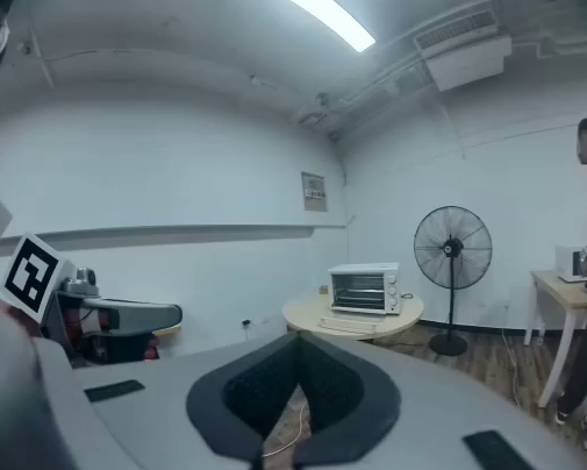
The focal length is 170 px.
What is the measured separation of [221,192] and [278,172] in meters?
0.785

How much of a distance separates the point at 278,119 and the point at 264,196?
1242 mm

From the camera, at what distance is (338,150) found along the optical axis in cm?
296.2

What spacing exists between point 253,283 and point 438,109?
3.165m

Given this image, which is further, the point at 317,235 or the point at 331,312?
the point at 317,235

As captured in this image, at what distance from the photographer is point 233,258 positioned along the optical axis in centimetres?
185.3

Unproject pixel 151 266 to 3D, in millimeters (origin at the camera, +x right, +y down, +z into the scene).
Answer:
(-1328, 276, 1382)

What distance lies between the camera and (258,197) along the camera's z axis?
6.484 feet

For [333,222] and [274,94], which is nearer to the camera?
[274,94]

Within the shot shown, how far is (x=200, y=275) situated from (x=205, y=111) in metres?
1.822

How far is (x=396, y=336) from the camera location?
171.9 centimetres

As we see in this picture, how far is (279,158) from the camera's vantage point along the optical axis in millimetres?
2217

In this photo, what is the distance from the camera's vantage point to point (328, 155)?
2785mm

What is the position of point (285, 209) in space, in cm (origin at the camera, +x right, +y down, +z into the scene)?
(-10.2, -31.0, 216.4)

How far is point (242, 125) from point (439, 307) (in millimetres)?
3295

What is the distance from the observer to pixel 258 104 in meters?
2.087

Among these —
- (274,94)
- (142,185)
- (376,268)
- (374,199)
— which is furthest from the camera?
(374,199)

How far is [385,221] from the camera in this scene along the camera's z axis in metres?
2.299

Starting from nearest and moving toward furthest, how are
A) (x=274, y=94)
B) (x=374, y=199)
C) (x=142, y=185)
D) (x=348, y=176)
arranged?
1. (x=142, y=185)
2. (x=274, y=94)
3. (x=374, y=199)
4. (x=348, y=176)

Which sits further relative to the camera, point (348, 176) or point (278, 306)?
point (348, 176)

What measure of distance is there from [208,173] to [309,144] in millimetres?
1623

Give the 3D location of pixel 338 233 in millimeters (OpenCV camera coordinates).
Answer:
(719, -32, 2732)

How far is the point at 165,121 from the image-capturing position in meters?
1.445
